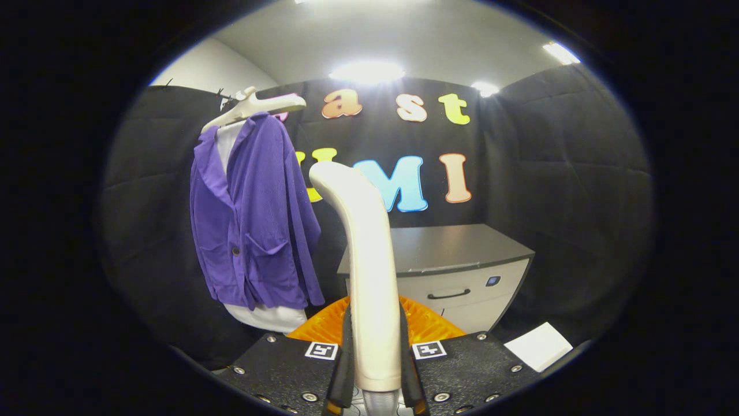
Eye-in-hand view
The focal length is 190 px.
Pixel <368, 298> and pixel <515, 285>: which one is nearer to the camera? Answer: Pixel <368, 298>.
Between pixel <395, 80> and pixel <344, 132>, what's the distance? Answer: I get 21.6 in.
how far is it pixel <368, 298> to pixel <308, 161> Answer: Roughly 37.2 in.
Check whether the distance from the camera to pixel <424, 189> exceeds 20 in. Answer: yes
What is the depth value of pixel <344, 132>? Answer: 35.5 in or so.
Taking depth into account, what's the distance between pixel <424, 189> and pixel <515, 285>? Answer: About 26.9 in, straight-line.
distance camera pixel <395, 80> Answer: It's about 35.1 in away.
